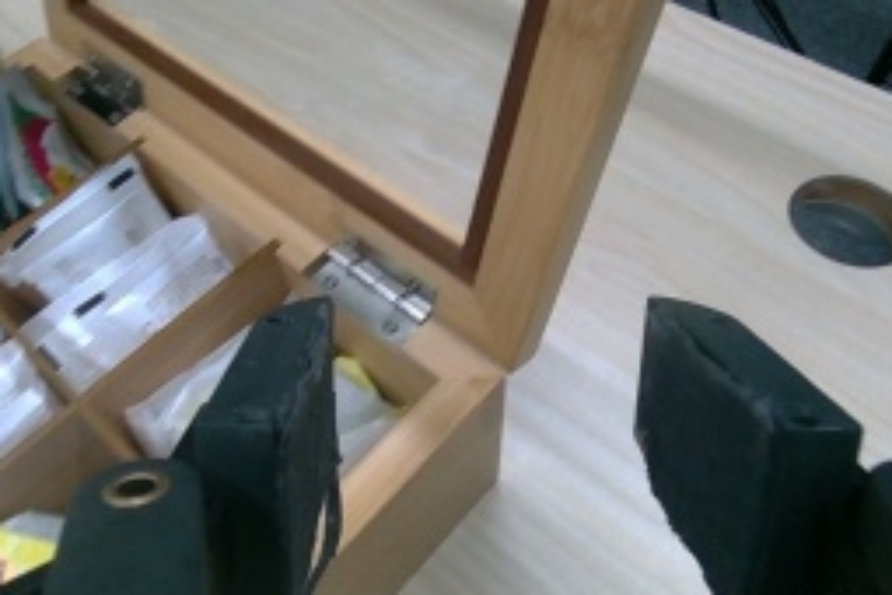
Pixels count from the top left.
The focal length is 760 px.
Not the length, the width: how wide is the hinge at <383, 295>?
1.8 cm
